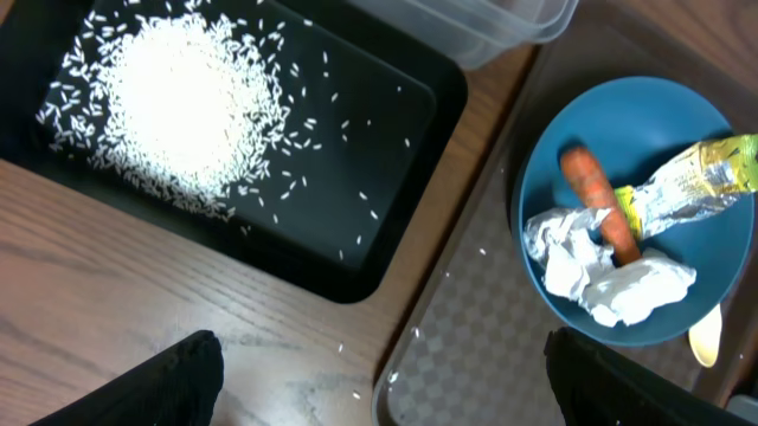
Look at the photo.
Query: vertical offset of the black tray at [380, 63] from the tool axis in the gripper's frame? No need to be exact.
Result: Up 46 mm.
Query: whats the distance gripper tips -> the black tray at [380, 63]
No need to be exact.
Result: 251 mm.
